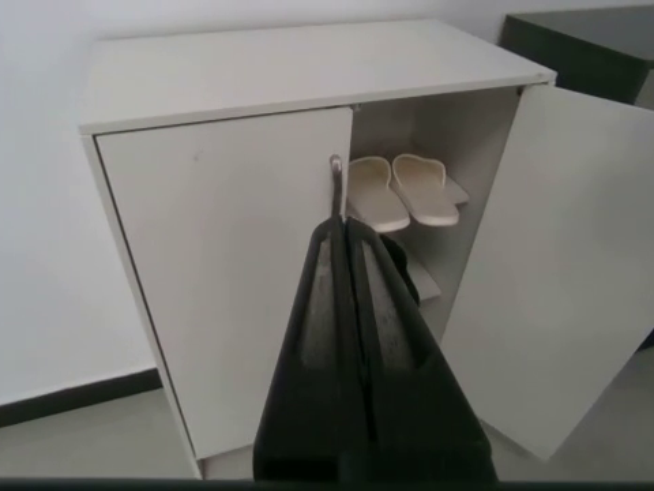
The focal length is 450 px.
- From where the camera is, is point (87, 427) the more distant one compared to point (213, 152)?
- Yep
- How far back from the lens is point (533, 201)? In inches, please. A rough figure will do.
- Approximately 23in
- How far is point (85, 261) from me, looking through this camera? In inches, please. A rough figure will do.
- Approximately 30in
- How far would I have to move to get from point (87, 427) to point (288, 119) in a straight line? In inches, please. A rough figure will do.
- Approximately 35in
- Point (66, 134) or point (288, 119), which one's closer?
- Point (288, 119)
